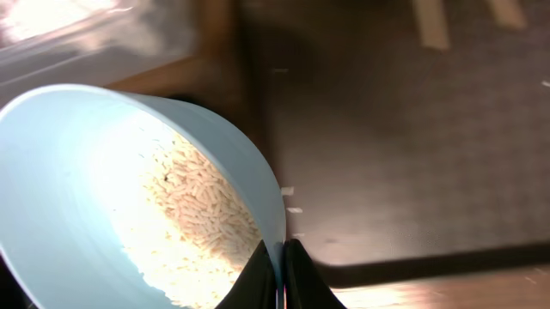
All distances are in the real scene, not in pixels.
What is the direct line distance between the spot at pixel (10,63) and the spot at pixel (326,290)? 37.0cm
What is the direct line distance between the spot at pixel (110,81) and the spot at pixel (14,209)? 17.8cm
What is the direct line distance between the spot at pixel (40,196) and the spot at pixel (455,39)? 26.6cm
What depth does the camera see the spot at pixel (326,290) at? 6.1cm
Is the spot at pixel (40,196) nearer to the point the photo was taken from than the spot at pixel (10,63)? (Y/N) Y
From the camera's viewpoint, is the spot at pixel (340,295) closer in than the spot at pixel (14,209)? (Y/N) N
